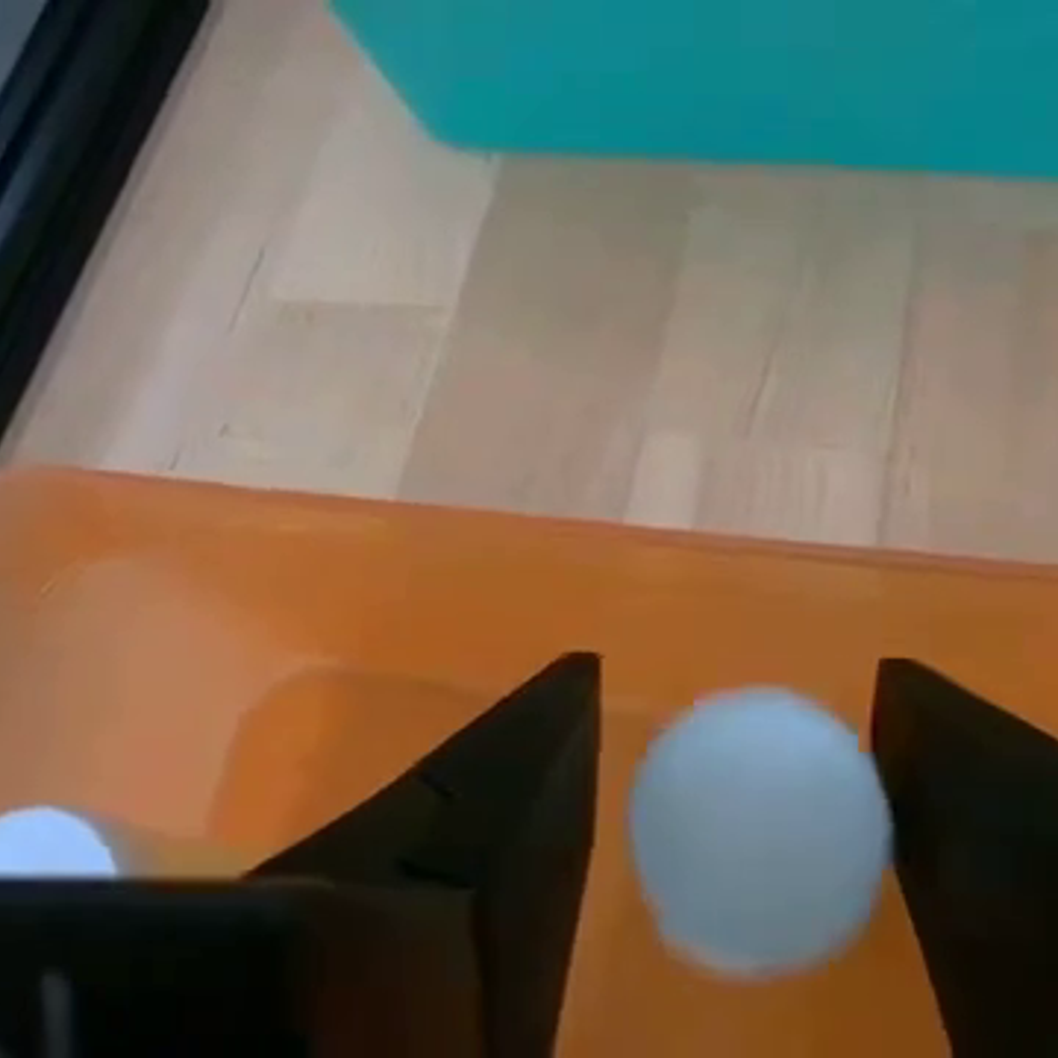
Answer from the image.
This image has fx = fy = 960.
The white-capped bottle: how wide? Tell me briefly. Maybe 0.025 m.
